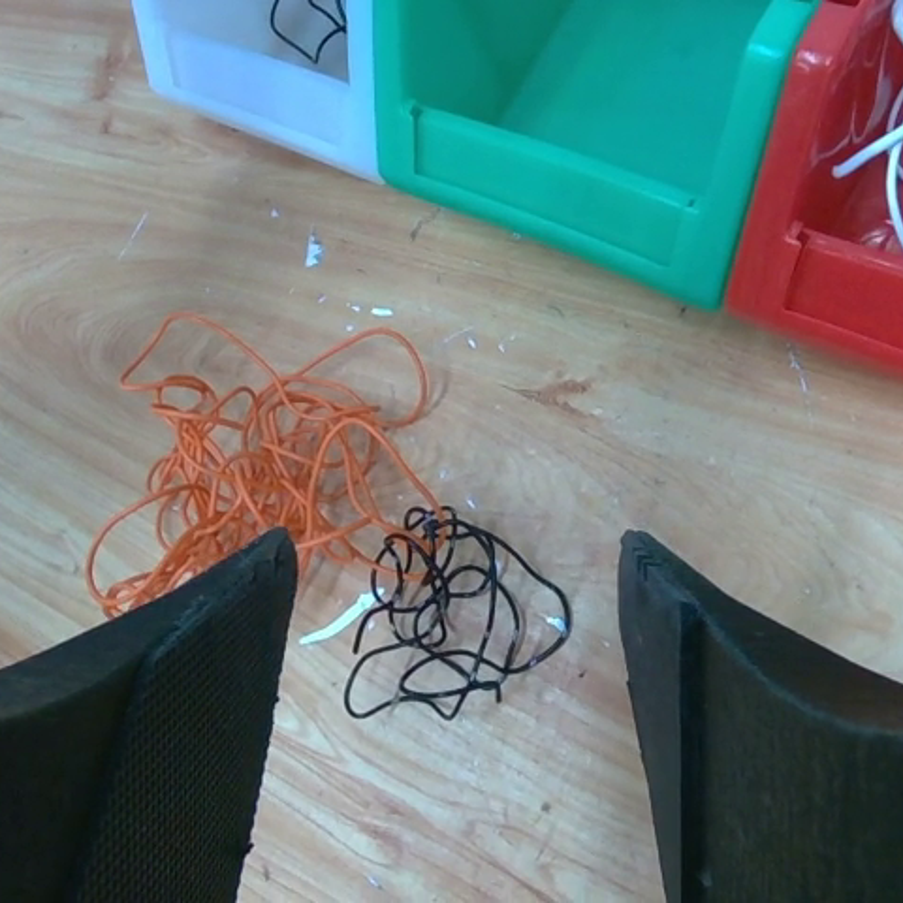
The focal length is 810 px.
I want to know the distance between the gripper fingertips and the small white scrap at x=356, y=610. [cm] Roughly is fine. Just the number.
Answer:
12
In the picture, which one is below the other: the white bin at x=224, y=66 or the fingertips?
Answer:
The fingertips.
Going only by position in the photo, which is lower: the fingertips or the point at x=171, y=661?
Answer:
The point at x=171, y=661.
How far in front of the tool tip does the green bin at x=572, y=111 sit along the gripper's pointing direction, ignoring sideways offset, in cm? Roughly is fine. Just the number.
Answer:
19
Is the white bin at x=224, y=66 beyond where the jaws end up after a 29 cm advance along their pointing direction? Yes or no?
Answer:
No.
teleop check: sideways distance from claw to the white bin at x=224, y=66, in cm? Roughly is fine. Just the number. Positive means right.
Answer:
-9
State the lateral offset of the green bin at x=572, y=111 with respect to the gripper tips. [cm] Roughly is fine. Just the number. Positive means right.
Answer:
3
